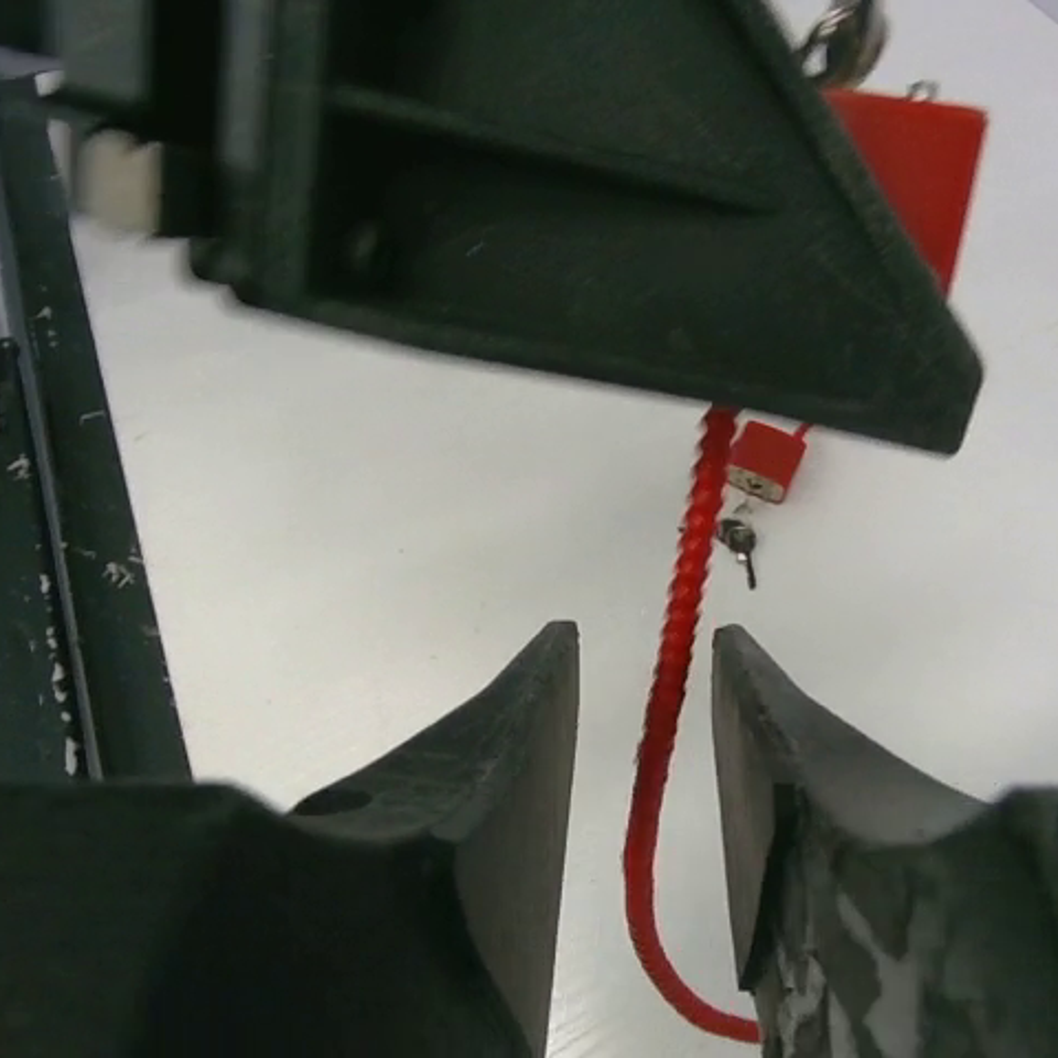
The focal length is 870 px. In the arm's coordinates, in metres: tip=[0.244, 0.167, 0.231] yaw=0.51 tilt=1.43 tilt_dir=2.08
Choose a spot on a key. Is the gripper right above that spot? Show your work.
Key: at (737, 534)
Where the gripper would land: (654, 883)
Offset right in the picture ≈ 0.040 m
Offset up in the picture ≈ 0.157 m
Picture right, in the arm's axes = (cos(yaw), sin(yaw)) = (cos(0.51), sin(0.51)) = (0.873, 0.488)
Picture up, in the arm's axes = (-sin(yaw), cos(yaw)) = (-0.488, 0.873)
Move = offset right * picture right + offset up * picture up = 0.040 * (0.873, 0.488) + 0.157 * (-0.488, 0.873) = (-0.042, 0.157) m
Target = tip + move = (0.244, 0.167) + (-0.042, 0.157) = (0.202, 0.324) m
Length of the move = sqrt((-0.042)^2 + 0.157^2) = 0.163 m
Lined up (within 0.02 m)? 0.163 >= 0.02, so no
